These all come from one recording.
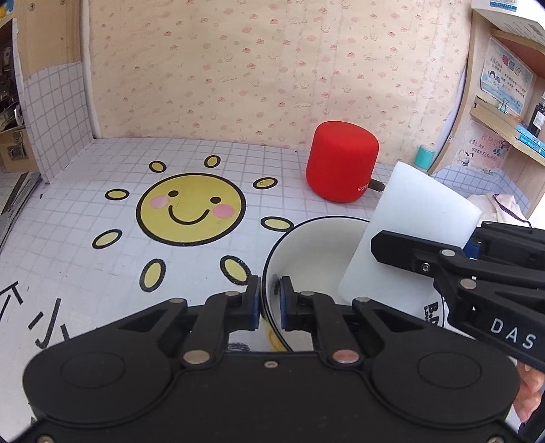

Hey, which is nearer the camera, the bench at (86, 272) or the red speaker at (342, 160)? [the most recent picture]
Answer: the bench
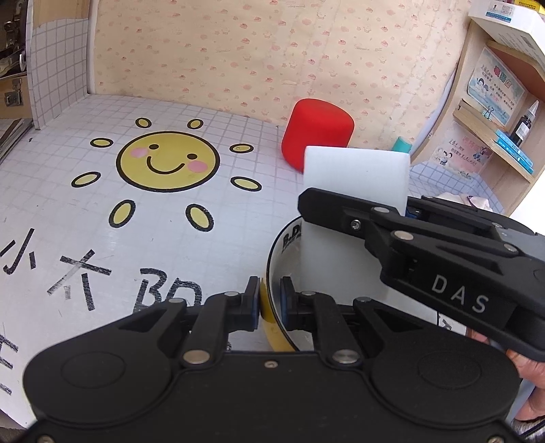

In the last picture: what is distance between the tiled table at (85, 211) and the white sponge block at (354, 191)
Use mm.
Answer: roughly 220mm
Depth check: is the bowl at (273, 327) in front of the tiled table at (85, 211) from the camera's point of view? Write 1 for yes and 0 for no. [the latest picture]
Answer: 1
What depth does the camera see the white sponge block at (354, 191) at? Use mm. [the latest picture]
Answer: roughly 125mm
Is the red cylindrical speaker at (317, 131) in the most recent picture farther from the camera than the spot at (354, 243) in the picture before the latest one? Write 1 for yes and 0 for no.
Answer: 1
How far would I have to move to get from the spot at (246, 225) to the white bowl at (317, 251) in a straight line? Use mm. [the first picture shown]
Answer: roughly 103mm
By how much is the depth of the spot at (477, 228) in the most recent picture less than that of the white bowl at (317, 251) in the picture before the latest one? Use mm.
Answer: 61mm
